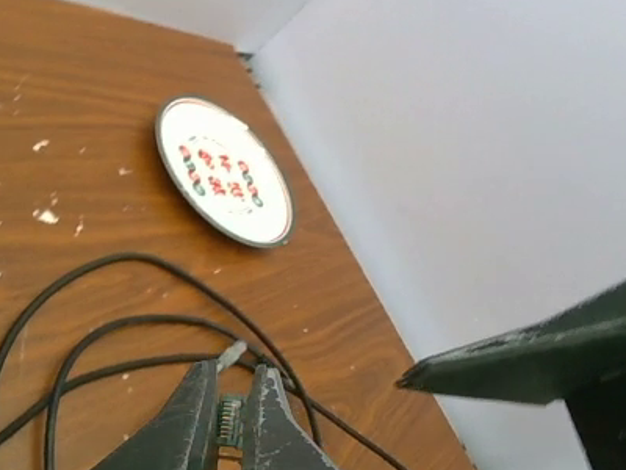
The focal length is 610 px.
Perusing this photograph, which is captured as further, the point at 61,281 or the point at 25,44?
the point at 25,44

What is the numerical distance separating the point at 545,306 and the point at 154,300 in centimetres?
51.9

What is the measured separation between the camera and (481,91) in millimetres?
819

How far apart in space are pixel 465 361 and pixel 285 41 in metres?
0.849

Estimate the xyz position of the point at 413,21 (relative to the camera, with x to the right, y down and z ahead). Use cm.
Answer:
(13.5, -28.8, 85.5)

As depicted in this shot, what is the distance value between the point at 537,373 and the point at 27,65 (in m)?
0.531

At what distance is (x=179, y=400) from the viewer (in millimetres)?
112

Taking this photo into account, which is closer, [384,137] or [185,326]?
[185,326]

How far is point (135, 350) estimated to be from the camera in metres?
0.472

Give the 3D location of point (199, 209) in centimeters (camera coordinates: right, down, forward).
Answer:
(-11.3, -2.5, 60.0)

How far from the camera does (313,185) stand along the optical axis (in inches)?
34.22

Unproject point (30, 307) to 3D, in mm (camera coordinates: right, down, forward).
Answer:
(-200, 51, 416)

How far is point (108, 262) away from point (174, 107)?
0.240m

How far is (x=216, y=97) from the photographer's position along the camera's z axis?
2.598 feet

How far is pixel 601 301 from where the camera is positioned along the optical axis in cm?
18.8

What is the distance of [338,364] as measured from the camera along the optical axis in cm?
68.1

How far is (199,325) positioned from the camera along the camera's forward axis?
543 mm

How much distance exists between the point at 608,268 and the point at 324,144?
422 mm

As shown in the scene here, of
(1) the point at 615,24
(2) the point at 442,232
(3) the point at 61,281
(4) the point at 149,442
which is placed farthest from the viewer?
(2) the point at 442,232

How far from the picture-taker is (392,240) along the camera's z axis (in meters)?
0.895

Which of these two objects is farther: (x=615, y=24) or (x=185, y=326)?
(x=615, y=24)

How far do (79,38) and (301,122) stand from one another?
0.393m

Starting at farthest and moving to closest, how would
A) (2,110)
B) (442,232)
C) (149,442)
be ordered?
(442,232) → (2,110) → (149,442)
